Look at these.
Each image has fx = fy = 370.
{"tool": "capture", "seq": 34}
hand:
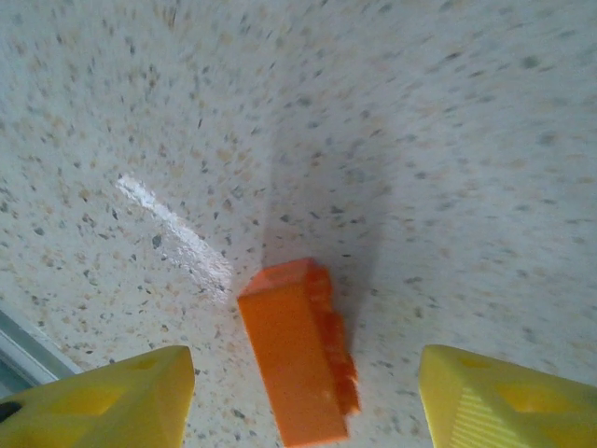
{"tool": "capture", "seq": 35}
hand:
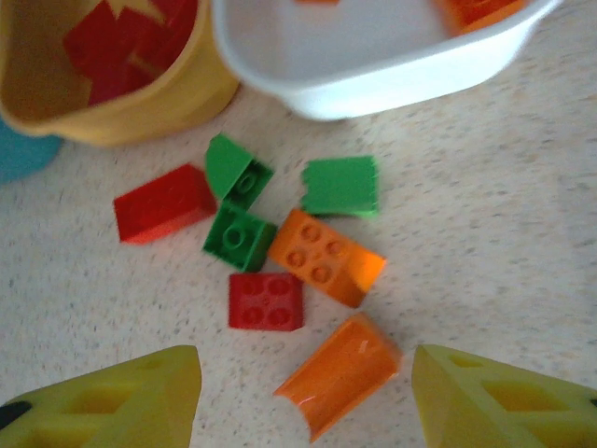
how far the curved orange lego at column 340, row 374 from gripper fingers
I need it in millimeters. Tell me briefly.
95 millimetres from the fingertips.
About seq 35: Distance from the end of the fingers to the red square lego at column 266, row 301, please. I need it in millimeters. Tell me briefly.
Around 111 millimetres to the red square lego at column 266, row 301.
